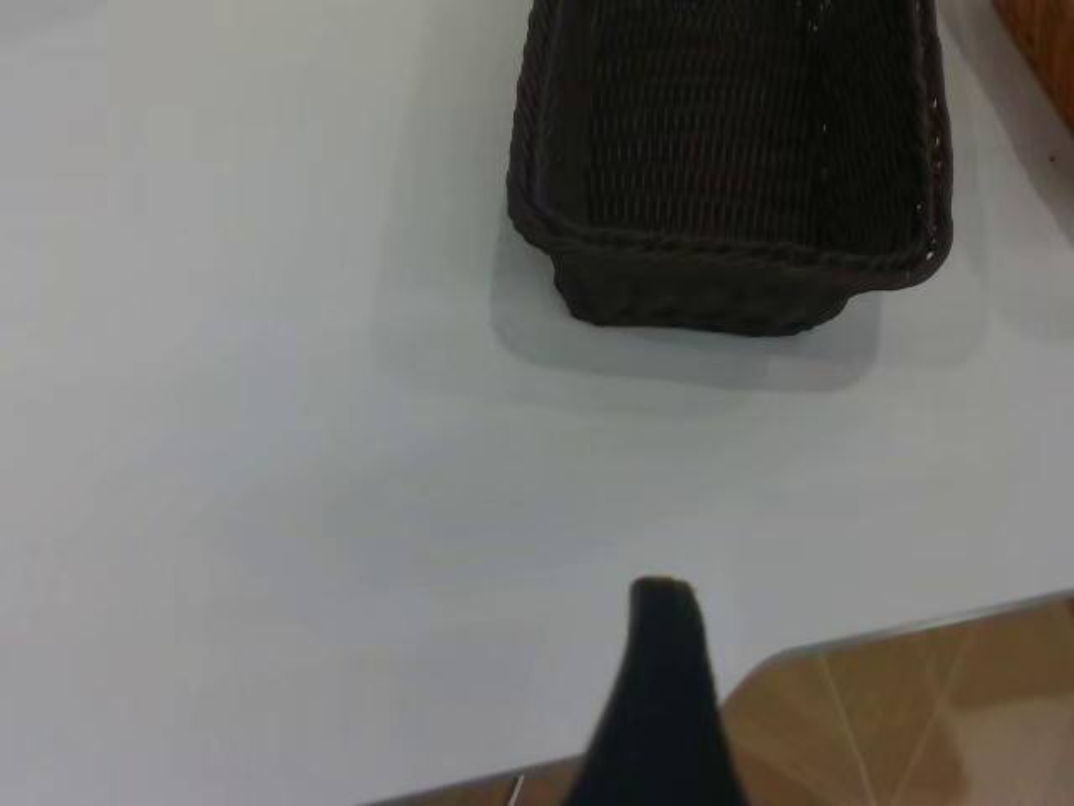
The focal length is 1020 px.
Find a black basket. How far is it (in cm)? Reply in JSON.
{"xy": [739, 168], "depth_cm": 58.9}
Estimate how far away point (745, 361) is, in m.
0.54
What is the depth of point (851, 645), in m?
0.47
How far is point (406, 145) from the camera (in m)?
0.60
